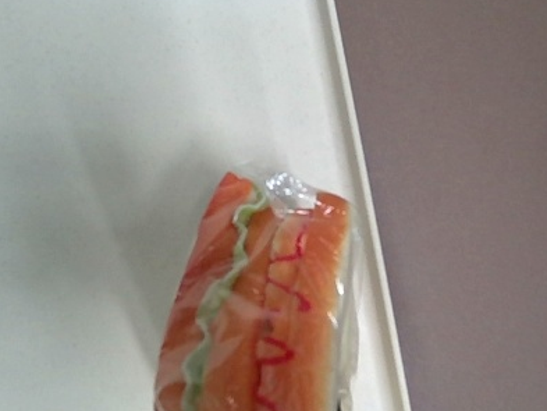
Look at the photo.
Input: Looking at this photo, is the sandwich at column 256, row 353 farther from the camera than the tray at column 9, row 172? True or false?
Output: false
Input: Estimate the camera's range to pixel column 203, row 298. Round it.
Output: approximately 14 centimeters
Input: What is the distance between the camera and pixel column 17, row 94? Round it.
Output: approximately 23 centimeters
